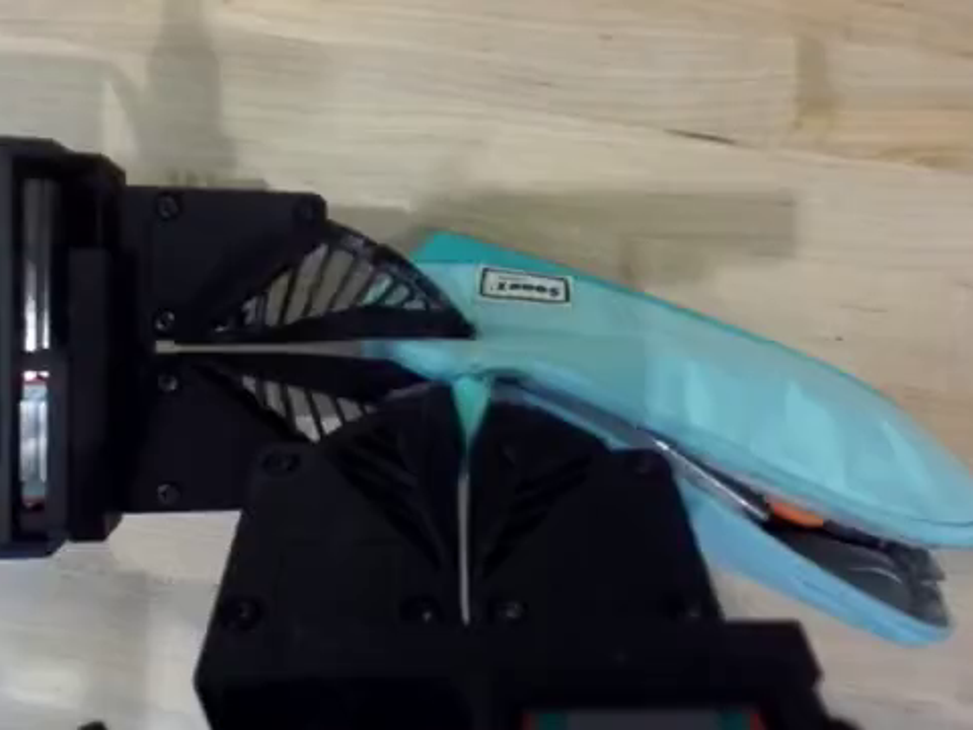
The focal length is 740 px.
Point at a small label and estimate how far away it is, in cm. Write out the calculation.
Location: (505, 284)
Opposite edges: (479, 282), (570, 290)
Size in pixels = sqrt((570 - 479)**2 + (290 - 282)**2) = 91 px
Real size ~ 3.1 cm
Distance from the camera = focal length * real size / size in pixels = 740 * 3.1 / 91 = 25.2 cm
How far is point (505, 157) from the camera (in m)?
0.32
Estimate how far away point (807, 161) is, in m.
0.31
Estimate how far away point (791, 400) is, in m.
0.23
